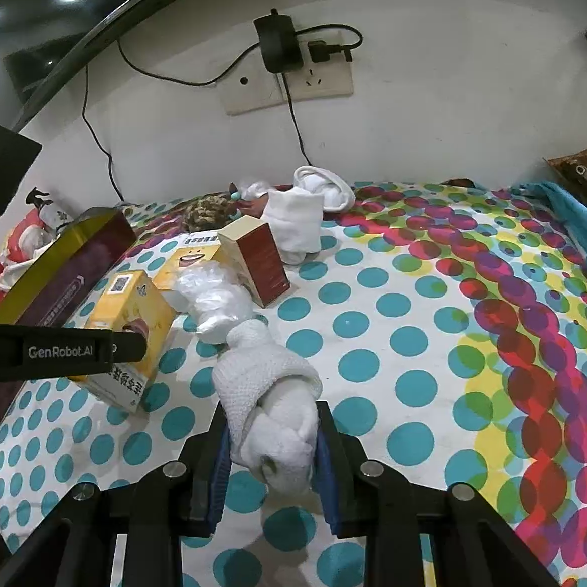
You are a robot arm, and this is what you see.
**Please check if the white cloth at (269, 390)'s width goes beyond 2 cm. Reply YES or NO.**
YES

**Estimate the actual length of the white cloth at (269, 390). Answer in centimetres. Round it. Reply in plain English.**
Looks like 5 cm.

